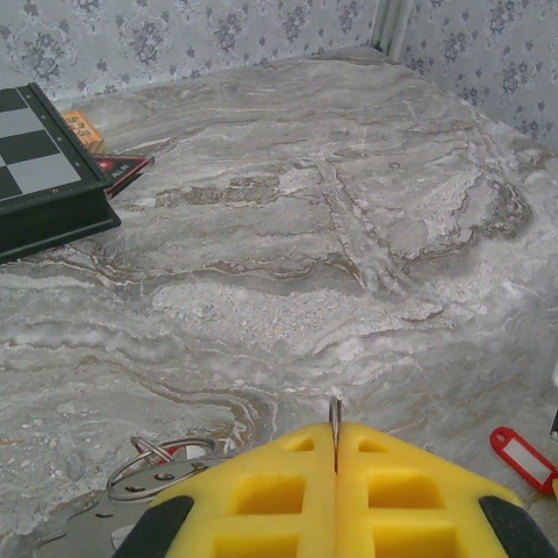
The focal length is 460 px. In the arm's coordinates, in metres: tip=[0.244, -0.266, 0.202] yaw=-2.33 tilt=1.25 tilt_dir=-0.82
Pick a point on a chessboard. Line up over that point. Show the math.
Chessboard: pixel (28, 186)
Where the gripper would land: below the picture
Error right in the picture ~ -0.206 m
Error up in the picture ~ 0.245 m
Picture right, in the arm's axes = (cos(yaw), sin(yaw)) = (cos(-2.33), sin(-2.33)) = (-0.688, -0.725)
Picture up, in the arm's axes = (-sin(yaw), cos(yaw)) = (0.725, -0.688)
Move = error right * picture right + error up * picture up = -0.206 * (-0.688, -0.725) + 0.245 * (0.725, -0.688) = (0.319, -0.019) m
Goal = tip + move = (0.244, -0.266) + (0.319, -0.019) = (0.563, -0.285) m
Length of the move = sqrt(0.319**2 + (-0.019)**2) = 0.320 m
Lined up already (within 0.02 m)? 0.320 >= 0.02, so no
